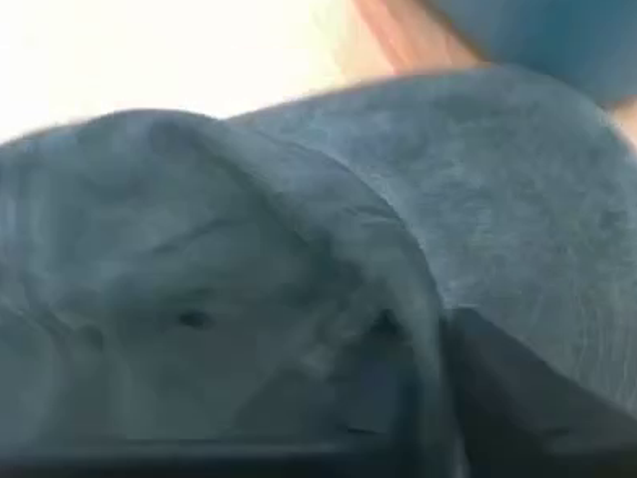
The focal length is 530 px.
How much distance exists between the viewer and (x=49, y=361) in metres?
0.142

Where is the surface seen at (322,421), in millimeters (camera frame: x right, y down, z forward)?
(1, 21, 61)

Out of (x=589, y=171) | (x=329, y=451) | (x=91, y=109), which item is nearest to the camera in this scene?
(x=329, y=451)

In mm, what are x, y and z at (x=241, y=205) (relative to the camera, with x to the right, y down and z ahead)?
(-19, -9, 139)

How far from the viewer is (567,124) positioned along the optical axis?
142mm

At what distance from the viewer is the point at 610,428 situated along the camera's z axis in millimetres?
57

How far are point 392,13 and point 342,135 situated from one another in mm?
96

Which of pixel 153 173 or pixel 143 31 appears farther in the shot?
pixel 143 31

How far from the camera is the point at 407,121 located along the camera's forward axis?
0.148m

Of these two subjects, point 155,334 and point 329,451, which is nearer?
point 329,451

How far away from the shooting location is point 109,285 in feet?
0.454

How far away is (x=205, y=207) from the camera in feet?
0.465

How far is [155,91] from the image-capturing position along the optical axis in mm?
203

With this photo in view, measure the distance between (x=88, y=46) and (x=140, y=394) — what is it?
145 millimetres

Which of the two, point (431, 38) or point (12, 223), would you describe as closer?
point (12, 223)

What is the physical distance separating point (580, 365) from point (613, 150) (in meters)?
0.060

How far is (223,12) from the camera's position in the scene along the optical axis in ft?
0.725

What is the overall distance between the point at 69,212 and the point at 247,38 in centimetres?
10.5

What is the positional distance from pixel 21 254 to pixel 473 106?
12.8cm

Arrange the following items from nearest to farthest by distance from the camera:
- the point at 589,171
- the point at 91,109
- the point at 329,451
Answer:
the point at 329,451
the point at 589,171
the point at 91,109

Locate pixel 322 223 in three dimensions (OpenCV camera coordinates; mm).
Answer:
(1, -4, 130)

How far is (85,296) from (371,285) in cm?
7.2

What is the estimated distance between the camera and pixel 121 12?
0.224m
